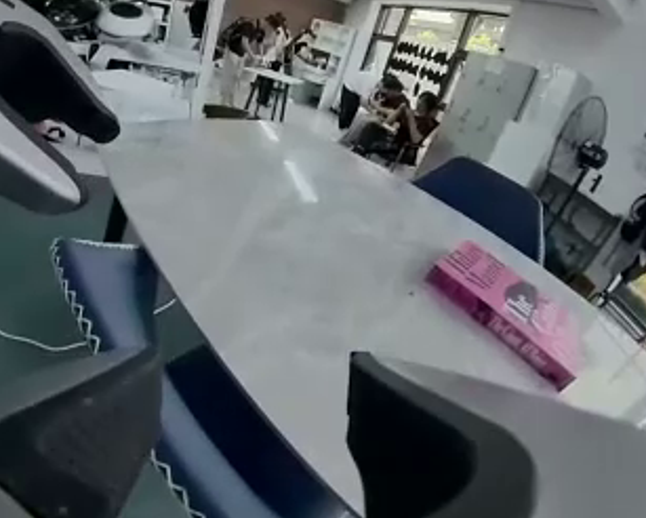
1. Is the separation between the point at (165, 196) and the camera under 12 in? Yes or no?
no
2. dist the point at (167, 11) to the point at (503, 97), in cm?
My estimate is 585.5 cm.
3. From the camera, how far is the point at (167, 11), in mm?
Roughly 4357 mm.
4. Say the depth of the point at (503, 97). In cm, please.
The depth is 303.1 cm.
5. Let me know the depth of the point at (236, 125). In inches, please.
I'd say 30.7 in.
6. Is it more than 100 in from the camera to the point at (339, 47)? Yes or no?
yes
